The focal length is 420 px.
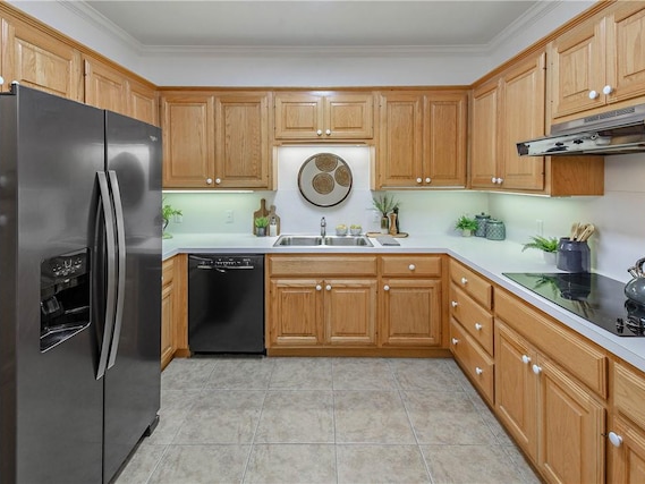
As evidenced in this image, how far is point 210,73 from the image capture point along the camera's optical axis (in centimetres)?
371

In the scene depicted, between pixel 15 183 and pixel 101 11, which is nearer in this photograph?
pixel 15 183

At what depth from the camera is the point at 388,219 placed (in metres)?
3.88

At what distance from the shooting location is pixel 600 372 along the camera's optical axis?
137 cm

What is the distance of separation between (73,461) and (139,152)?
1.32 metres

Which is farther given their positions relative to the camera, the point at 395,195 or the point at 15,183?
the point at 395,195

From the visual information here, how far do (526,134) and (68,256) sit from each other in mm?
2506

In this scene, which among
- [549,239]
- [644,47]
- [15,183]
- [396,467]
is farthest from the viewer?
[549,239]

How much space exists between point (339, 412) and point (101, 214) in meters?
1.74

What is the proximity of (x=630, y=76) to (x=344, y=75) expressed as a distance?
2.40 metres

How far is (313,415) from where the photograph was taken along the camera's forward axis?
2.50 metres

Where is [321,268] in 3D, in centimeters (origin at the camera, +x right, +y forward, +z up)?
(-1, 329, -21)

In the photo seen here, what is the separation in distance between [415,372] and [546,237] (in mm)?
1347

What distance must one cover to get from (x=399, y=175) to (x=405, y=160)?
0.44 ft

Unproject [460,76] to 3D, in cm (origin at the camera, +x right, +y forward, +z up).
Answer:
(123, 368, 147)

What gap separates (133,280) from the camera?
1968 millimetres

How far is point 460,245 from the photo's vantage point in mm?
3260

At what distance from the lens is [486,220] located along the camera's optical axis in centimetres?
366

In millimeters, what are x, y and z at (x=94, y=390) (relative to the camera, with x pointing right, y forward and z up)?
(-912, 1680, -594)

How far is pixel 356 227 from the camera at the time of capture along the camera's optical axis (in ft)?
12.6

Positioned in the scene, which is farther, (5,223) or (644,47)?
(644,47)

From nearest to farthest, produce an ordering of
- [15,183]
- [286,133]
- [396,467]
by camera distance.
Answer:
[15,183] < [396,467] < [286,133]

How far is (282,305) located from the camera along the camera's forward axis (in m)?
3.31
